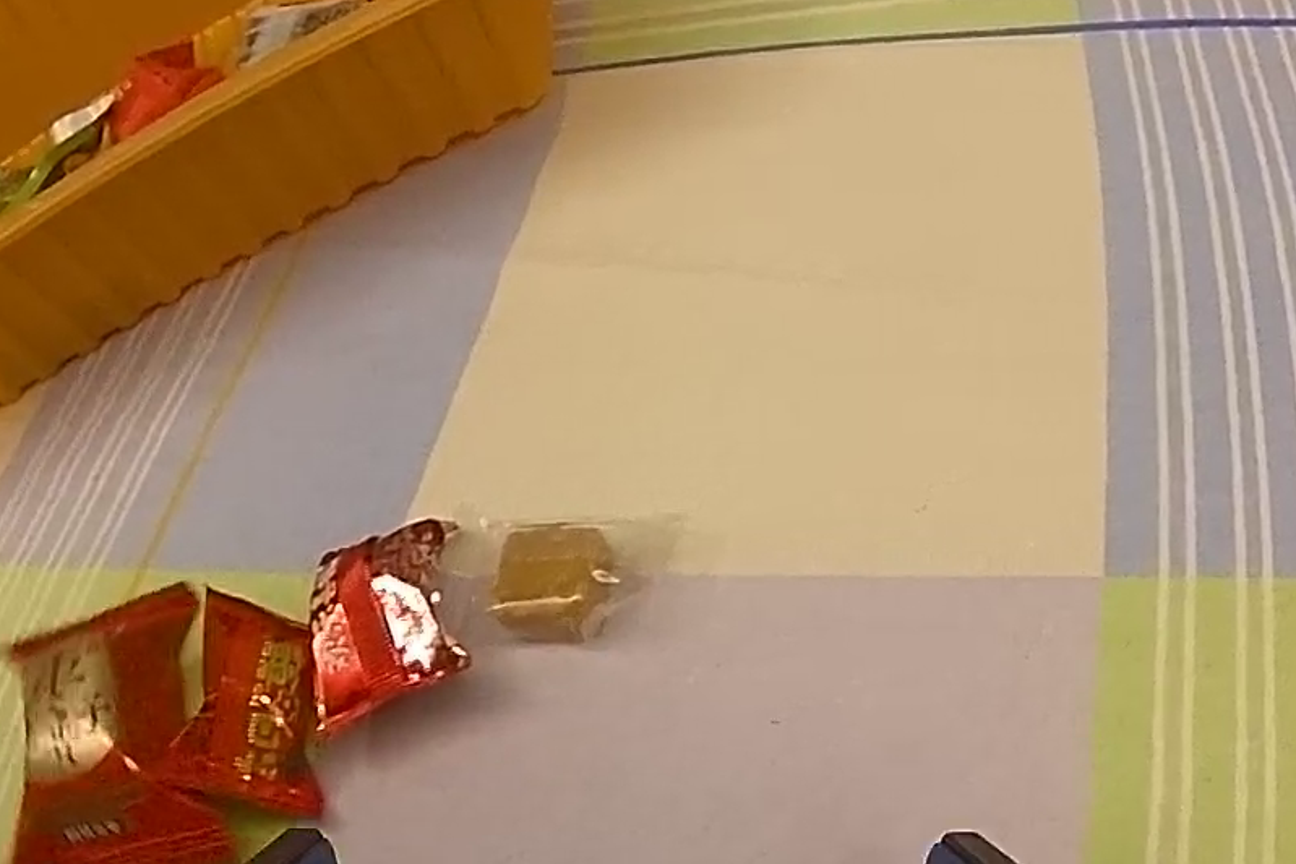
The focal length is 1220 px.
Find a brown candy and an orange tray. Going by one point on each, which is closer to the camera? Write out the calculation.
Brown candy: at (547, 577), depth ~ 23.5 cm
Orange tray: at (377, 124), depth ~ 31.4 cm
Compare the depths: 23.5 < 31.4
Answer: brown candy
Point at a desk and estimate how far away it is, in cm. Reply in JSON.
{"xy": [961, 253], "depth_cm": 26.3}
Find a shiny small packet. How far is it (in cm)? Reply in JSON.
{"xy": [385, 626], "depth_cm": 23.4}
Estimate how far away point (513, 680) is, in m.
0.236
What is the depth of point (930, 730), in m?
0.206
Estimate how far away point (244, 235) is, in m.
0.331
